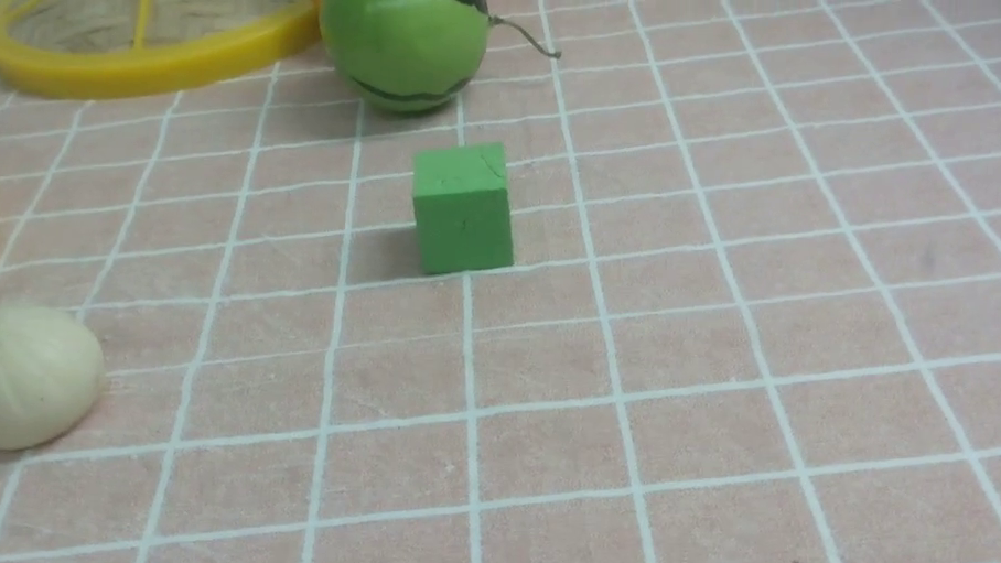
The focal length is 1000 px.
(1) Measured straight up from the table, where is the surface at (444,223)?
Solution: 2.0 centimeters
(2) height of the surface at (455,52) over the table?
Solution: 3.4 centimeters
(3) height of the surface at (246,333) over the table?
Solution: 0.0 centimeters
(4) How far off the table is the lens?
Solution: 22.0 centimeters
